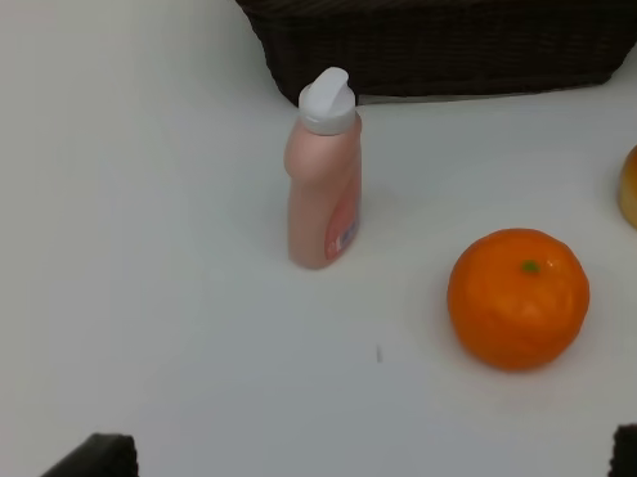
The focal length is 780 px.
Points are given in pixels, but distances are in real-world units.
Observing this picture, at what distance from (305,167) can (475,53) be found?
0.173 metres

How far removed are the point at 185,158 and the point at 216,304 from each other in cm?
11.3

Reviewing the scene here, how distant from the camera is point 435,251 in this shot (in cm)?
46.1

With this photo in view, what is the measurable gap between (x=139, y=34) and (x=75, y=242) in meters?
0.188

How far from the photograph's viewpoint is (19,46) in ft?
1.859

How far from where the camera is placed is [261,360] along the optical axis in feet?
1.363

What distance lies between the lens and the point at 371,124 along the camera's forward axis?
52.3 cm

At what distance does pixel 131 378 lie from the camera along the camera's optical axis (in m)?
0.409

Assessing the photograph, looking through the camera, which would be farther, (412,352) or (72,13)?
(72,13)

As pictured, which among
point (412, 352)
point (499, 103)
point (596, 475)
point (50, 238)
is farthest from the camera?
point (499, 103)

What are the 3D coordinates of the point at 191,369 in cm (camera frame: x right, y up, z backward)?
(-6.7, -6.9, -41.2)

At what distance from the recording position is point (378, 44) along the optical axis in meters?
0.490

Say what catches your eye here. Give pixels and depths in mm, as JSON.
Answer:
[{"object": "dark brown basket", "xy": [448, 28], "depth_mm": 481}, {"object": "pink white-capped bottle", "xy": [324, 176], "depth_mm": 397}]

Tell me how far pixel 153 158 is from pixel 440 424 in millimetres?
247

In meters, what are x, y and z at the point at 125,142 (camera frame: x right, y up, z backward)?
(-0.124, 0.062, -0.511)

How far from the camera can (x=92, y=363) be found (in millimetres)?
415

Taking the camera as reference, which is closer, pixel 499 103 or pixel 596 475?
pixel 596 475

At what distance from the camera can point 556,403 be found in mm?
399
